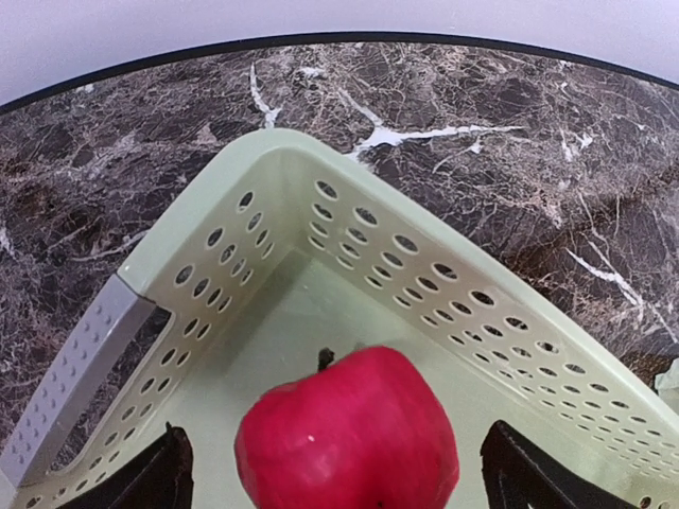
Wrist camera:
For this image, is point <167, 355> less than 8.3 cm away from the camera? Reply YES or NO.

NO

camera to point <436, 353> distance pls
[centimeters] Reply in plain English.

The range from the camera to point <436, 353> is 16.6 cm.

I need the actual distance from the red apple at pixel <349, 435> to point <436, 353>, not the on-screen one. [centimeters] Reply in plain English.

Straight-line distance, the red apple at pixel <349, 435> to point <436, 353>: 9.2 cm.

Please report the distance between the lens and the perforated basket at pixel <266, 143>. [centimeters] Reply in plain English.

In this image, the depth of the perforated basket at pixel <266, 143> is roughly 10.1 cm.

